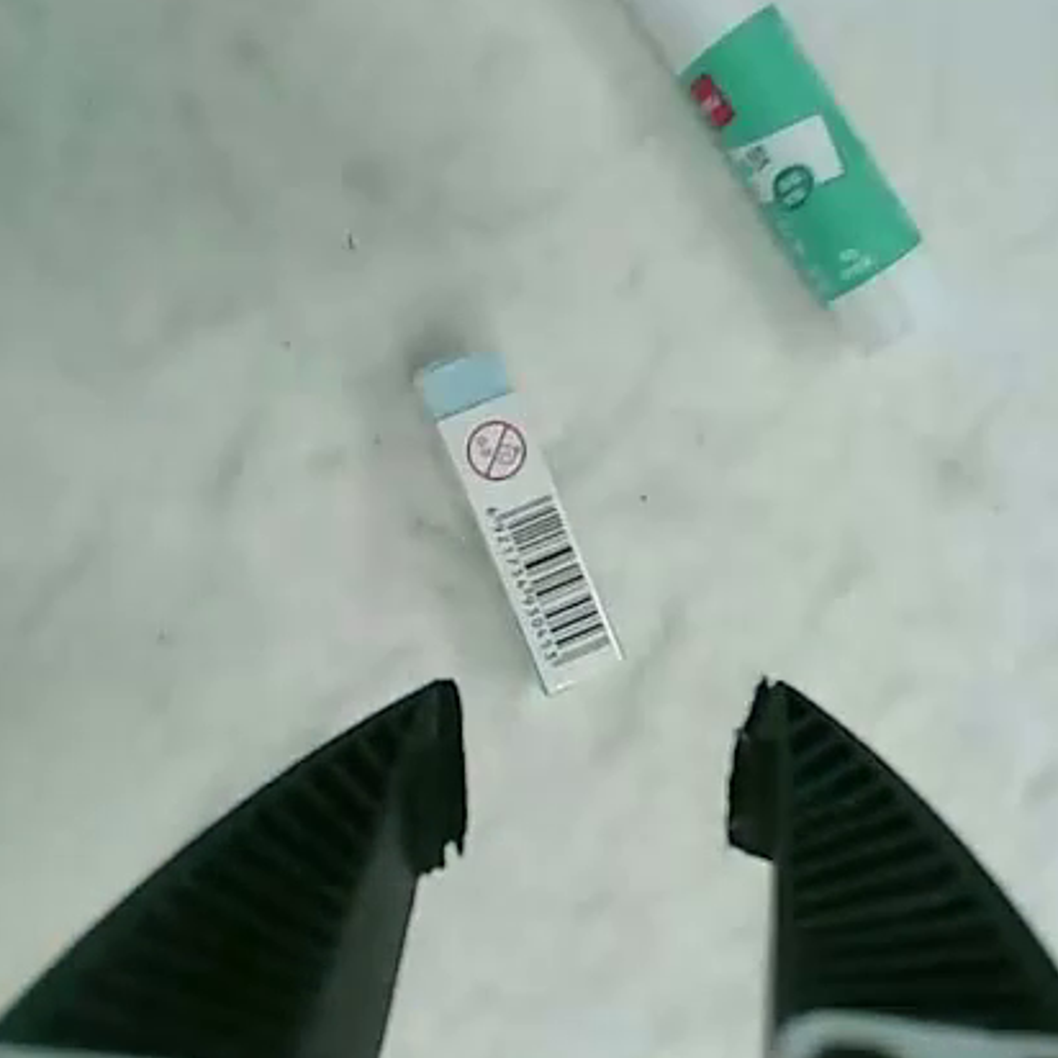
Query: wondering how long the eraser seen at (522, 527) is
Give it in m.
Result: 0.059 m
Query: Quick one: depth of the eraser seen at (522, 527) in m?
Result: 0.198 m
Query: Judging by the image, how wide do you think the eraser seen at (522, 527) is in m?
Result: 0.015 m
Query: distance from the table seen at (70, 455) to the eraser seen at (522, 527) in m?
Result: 0.078 m
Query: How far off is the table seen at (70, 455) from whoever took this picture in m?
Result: 0.199 m
